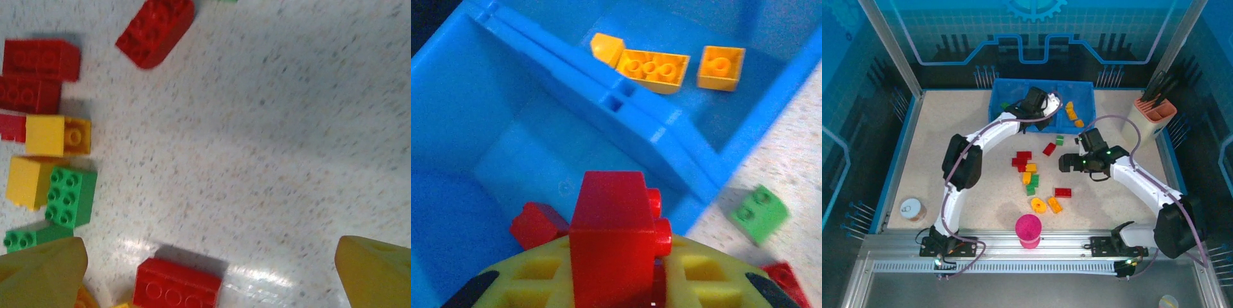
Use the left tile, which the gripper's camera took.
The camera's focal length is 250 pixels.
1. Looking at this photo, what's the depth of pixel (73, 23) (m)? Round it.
0.23 metres
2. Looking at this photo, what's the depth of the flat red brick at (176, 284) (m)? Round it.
0.19 metres
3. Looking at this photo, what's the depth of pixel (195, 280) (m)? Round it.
0.19 metres
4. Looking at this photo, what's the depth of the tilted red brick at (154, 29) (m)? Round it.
0.19 metres
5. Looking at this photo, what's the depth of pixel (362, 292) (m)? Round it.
0.08 metres
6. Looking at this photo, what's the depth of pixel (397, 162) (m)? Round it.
0.17 metres
